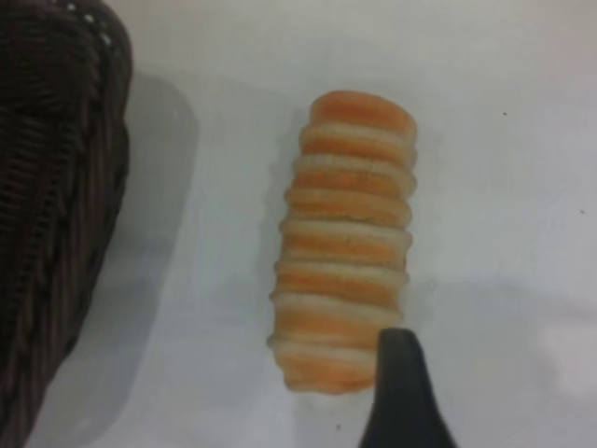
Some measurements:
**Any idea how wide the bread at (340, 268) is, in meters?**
0.059 m

